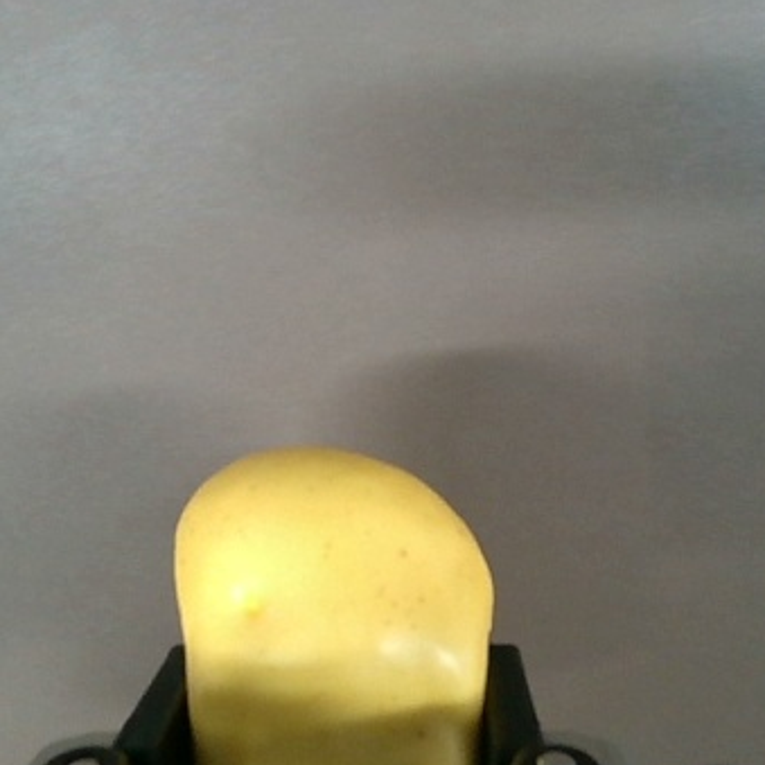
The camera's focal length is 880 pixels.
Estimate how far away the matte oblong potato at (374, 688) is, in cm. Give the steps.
Real size ~ 4.5 cm
Edges: (190, 688), (484, 688)
Apparent size = 484 - 190 = 294 px
Distance = focal length * real size / apparent size = 880 * 4.5 / 294 = 13.5 cm
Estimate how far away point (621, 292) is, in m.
0.22
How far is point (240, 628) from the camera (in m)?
0.13
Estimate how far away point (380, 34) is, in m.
0.20
